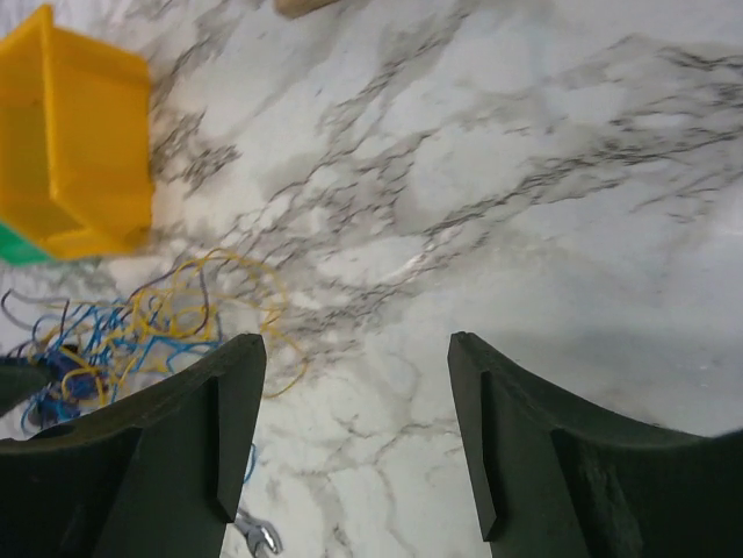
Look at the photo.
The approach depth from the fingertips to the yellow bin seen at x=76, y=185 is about 19 cm.
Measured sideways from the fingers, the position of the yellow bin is 21 cm to the left.
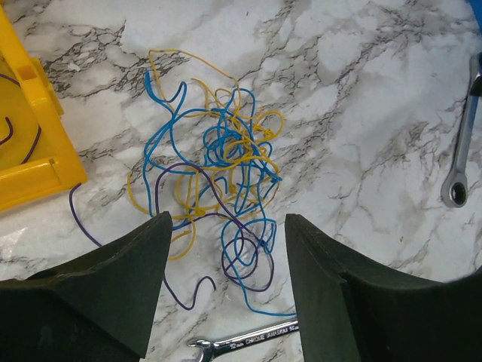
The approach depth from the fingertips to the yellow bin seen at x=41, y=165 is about 4 cm.
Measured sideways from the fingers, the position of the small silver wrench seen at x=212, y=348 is 2 cm to the left.
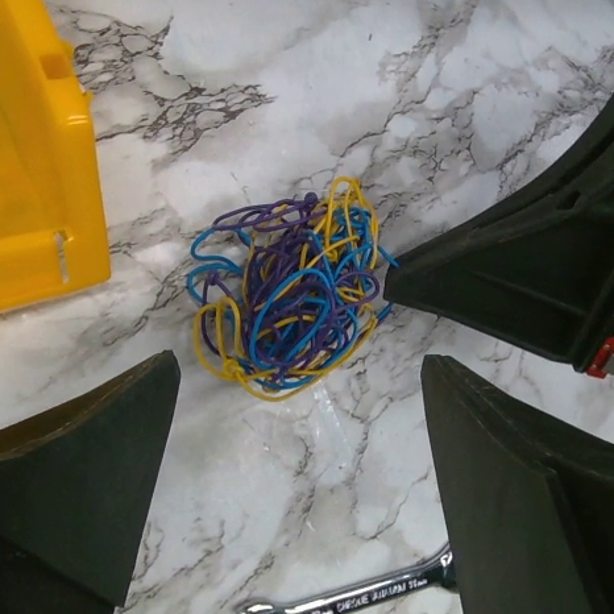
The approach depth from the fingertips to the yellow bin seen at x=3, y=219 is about 7 cm.
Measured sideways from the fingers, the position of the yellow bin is 12 cm to the left.
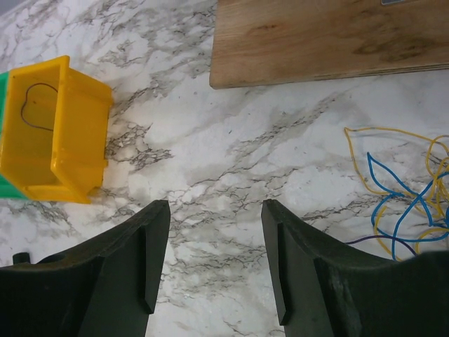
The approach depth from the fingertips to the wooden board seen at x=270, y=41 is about 21 cm.
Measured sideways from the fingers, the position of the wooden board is 5 cm to the right.
